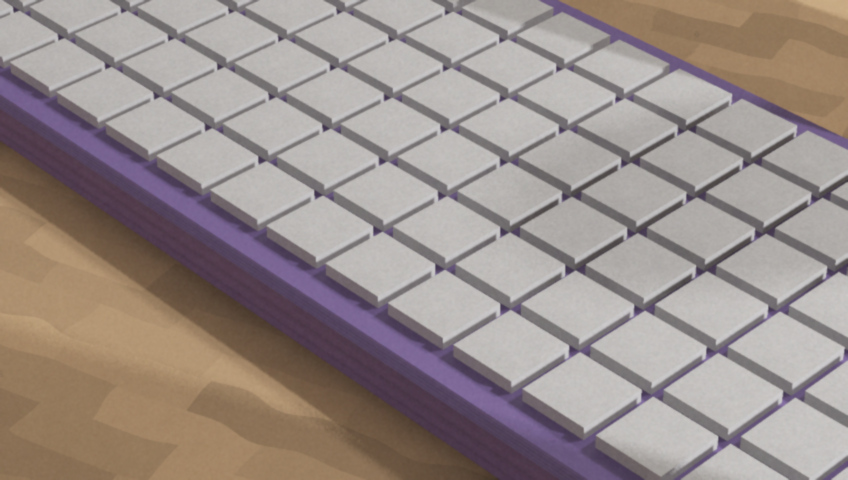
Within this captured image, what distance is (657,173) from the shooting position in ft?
1.552

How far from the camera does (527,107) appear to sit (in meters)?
0.497

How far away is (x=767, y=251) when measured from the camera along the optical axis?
17.54 inches

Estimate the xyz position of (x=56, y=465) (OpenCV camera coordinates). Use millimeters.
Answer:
(-72, 44, 419)

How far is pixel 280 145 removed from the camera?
1.579 ft

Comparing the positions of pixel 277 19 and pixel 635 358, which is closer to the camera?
pixel 635 358

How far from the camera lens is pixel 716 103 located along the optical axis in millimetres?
493

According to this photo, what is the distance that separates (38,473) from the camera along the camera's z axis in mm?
418

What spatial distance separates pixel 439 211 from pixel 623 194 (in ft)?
0.132

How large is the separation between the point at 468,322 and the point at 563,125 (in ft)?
0.260

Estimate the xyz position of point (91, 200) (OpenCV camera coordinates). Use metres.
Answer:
(-0.076, -0.009, 0.489)

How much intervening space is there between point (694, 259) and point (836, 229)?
3.2cm

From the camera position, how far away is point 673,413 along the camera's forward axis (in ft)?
1.324

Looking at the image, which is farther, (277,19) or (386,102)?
(277,19)

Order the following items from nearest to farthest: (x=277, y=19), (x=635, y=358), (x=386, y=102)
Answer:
1. (x=635, y=358)
2. (x=386, y=102)
3. (x=277, y=19)

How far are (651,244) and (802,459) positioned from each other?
7.1 cm

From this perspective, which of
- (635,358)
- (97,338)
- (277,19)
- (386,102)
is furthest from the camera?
(277,19)

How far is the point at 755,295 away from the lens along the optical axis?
0.437m

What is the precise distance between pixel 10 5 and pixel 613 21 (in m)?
0.154

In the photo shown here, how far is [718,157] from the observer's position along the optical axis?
475mm

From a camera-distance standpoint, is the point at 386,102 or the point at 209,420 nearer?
the point at 209,420

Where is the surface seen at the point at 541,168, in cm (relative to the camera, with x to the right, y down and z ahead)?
(2.6, -1.6, 47.2)
